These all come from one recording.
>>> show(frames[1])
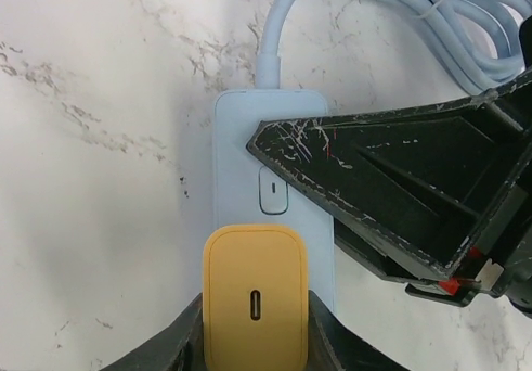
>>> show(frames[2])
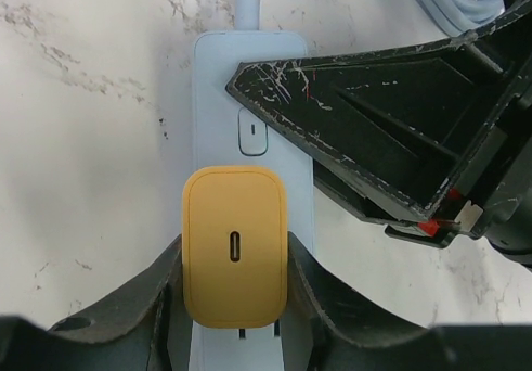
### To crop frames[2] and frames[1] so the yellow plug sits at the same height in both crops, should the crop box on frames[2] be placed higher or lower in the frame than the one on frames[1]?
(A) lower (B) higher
(B)

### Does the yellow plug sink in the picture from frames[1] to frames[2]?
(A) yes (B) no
(B)

